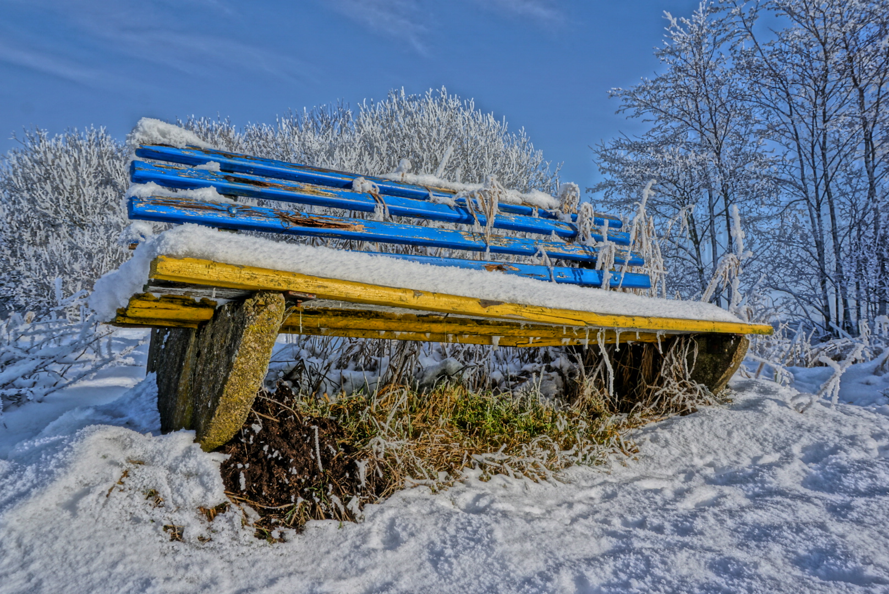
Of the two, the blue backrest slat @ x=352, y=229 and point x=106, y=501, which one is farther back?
blue backrest slat @ x=352, y=229
